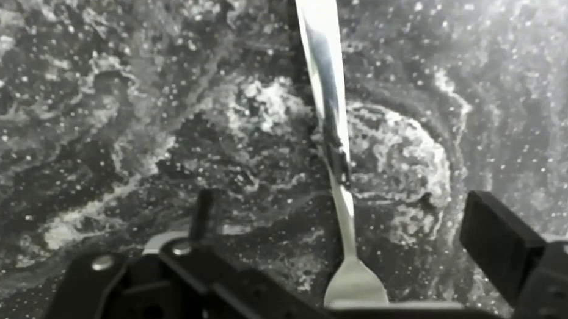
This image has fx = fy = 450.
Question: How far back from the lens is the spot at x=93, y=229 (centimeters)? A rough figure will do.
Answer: approximately 17 centimeters

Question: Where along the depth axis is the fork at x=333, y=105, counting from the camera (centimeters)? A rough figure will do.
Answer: approximately 16 centimeters

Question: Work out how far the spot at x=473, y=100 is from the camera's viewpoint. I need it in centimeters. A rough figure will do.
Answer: approximately 17 centimeters

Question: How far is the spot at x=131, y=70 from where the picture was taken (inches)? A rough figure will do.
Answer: approximately 6 inches

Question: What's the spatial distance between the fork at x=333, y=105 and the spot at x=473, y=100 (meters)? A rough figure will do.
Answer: approximately 0.05 meters

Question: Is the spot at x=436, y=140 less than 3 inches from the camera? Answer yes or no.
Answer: no

